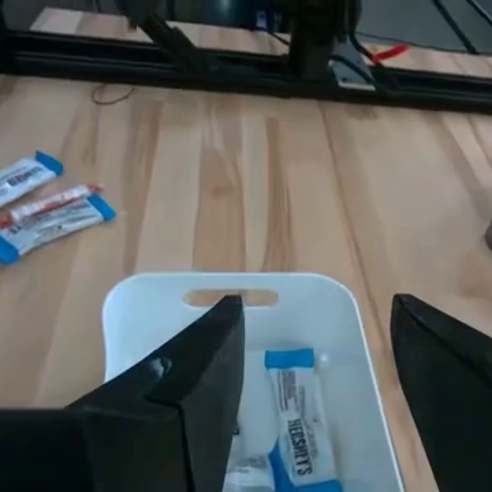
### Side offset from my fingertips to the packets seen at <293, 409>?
0.7 centimeters left

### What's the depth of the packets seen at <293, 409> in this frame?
approximately 26.9 centimeters

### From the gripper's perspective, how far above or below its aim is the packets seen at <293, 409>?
13.4 centimeters down

